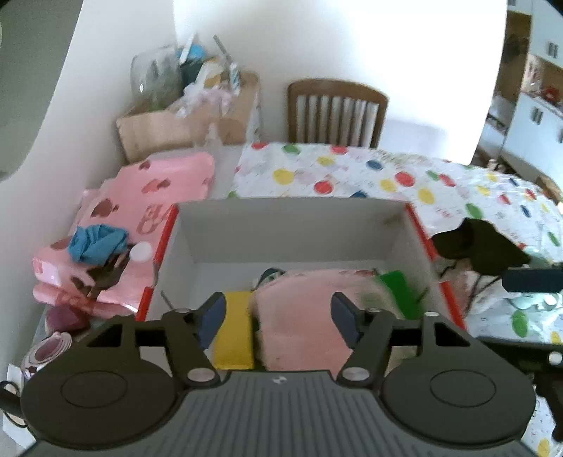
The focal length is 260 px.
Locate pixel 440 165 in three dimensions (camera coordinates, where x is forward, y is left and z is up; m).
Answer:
(0.561, -0.406, 0.176)

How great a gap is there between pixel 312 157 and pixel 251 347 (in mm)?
422

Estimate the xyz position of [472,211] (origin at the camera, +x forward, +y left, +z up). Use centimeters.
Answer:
(44.3, -40.3, 4.8)

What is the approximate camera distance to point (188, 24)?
0.801 meters

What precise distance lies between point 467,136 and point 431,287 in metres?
1.458

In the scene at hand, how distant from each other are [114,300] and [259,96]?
1.072 metres

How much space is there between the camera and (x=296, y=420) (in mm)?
42

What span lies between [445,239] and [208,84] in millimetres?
779

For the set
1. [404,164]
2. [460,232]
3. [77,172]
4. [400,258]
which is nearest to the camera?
[400,258]

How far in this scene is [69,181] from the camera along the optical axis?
1.346 feet

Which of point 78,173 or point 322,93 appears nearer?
point 78,173

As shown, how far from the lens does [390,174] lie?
1.701ft

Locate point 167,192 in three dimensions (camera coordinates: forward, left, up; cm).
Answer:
(44.4, 20.2, 7.6)

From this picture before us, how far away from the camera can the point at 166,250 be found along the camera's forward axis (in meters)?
0.247

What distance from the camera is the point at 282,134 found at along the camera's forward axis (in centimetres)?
121.2

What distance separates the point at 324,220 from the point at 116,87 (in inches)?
25.58

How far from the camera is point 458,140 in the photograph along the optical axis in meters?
1.187

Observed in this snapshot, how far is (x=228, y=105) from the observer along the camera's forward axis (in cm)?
65.8

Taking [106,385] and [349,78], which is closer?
[106,385]

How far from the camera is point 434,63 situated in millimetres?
897

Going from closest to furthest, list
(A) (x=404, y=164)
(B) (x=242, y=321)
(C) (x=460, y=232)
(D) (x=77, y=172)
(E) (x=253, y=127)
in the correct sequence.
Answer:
(B) (x=242, y=321) < (C) (x=460, y=232) < (D) (x=77, y=172) < (A) (x=404, y=164) < (E) (x=253, y=127)

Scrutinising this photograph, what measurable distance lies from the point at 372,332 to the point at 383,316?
1.4 cm

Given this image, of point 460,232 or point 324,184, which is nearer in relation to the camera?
point 460,232
